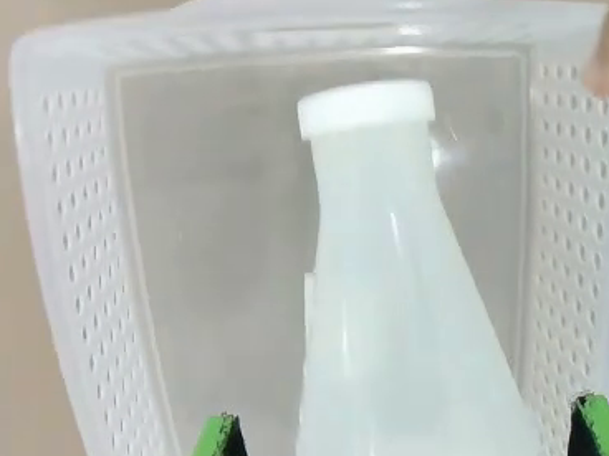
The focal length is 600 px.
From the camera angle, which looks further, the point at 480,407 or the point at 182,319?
the point at 182,319

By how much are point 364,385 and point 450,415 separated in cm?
3.3

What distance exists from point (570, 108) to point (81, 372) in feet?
0.695

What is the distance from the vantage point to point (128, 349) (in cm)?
26.0

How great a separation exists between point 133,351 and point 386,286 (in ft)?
0.429

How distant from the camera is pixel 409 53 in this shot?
0.249 m

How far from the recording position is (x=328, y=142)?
0.212m

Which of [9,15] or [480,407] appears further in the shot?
[9,15]

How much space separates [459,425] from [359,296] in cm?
5.9

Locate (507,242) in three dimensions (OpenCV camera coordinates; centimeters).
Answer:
(9.5, 0.6, 27.2)

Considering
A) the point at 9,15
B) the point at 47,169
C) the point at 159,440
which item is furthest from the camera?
the point at 159,440

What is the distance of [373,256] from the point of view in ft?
0.678

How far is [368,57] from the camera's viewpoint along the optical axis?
0.250 m

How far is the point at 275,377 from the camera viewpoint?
28.8 centimetres

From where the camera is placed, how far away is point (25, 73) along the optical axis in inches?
7.07

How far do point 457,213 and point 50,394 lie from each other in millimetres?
226

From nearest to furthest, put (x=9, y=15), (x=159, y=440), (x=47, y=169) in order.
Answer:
(x=47, y=169) → (x=9, y=15) → (x=159, y=440)

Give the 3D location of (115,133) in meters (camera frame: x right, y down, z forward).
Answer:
(-0.084, -0.042, 0.254)

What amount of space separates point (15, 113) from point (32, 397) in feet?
0.572

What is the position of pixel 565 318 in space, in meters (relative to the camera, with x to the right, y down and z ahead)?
(0.109, 0.038, 0.234)

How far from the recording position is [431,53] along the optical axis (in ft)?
0.818

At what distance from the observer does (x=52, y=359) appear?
0.285m
